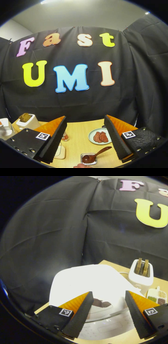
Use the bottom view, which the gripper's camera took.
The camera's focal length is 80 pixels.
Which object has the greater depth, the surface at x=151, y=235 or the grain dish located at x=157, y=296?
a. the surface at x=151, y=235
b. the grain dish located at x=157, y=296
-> a. the surface at x=151, y=235
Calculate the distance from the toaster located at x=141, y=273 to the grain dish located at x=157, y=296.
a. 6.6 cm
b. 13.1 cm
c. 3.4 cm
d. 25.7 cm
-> d. 25.7 cm
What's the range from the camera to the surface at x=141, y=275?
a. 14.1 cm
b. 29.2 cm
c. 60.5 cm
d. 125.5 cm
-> b. 29.2 cm
